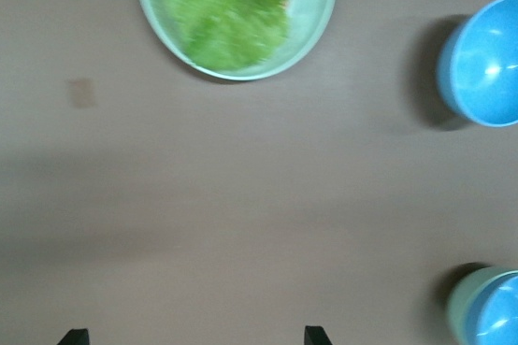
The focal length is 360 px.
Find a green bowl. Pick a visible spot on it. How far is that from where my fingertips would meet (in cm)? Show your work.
Where the fingertips would meet: at (198, 334), depth ≈ 16.4 cm
Green bowl: at (457, 314), depth ≈ 47.5 cm
Forward = object depth − fingertip depth = 47.5 − 16.4 = 31.1 cm
Right of the fingertips ≈ 32.2 cm
Down from the fingertips ≈ 9.3 cm
Distance = √(forward² + right² + down²) = √(31.1² + 32.2² + 9.3²) = 45.7 cm
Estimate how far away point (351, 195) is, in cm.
45.7
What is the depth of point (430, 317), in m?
0.517
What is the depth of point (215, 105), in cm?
40.8
